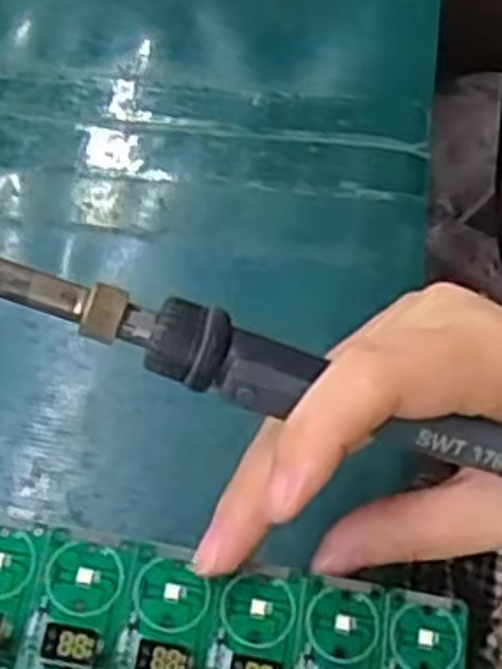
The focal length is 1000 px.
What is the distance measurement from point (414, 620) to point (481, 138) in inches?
29.15

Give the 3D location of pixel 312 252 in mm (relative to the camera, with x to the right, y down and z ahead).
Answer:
(23, -31, 373)

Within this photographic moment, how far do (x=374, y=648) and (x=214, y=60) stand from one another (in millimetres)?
259

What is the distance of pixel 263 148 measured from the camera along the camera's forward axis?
397 mm

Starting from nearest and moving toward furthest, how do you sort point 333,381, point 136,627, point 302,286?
point 333,381, point 136,627, point 302,286

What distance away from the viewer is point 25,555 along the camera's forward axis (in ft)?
0.81

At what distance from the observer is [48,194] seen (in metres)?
0.39

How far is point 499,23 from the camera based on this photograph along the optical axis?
107.8cm

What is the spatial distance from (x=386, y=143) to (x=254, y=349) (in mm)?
190

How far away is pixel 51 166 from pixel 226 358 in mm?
195

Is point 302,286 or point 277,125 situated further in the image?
point 277,125

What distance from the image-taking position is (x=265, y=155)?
395 mm

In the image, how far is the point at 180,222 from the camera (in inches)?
14.94

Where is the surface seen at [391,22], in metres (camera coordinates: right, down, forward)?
(0.060, -0.133, 0.420)

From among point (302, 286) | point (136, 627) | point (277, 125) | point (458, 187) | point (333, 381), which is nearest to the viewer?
point (333, 381)

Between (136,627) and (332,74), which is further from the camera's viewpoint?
(332,74)

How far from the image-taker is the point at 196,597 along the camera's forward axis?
0.25 metres

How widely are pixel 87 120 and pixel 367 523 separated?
0.22 meters

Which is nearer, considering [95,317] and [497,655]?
[95,317]

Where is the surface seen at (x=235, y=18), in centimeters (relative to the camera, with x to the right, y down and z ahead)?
(-0.7, -13.6, 42.9)

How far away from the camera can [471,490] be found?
25.7cm

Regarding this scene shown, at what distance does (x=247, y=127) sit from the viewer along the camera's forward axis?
1.319 ft
